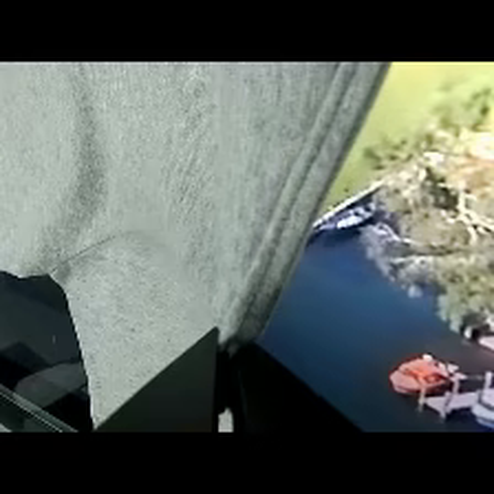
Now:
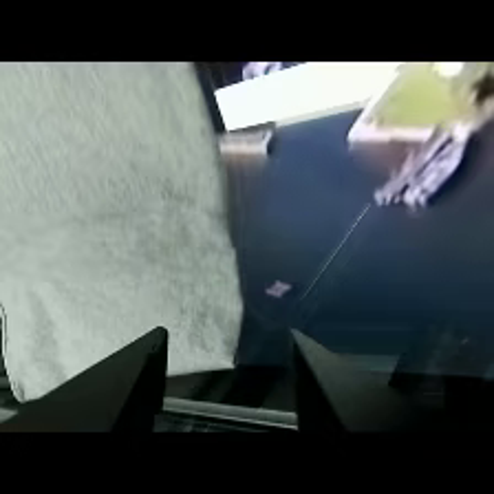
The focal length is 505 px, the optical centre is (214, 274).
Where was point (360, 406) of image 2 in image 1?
on the gripper
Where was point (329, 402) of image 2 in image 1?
on the gripper
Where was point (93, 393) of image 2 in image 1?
on the gripper
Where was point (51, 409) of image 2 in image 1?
on the gripper
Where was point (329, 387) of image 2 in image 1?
on the gripper
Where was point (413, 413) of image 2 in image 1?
on the gripper
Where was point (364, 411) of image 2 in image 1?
on the gripper
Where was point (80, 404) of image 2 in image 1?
on the gripper
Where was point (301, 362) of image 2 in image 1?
on the gripper
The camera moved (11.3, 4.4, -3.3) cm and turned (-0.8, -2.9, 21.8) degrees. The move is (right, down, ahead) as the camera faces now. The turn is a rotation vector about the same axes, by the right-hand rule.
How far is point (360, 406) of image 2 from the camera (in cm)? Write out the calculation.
Match in image 1: it moves with the camera, so can't triangulate
Estimated depth: about 11.2 cm
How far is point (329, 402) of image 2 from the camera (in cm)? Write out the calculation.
Match in image 1: it moves with the camera, so can't triangulate
Estimated depth: about 12.3 cm
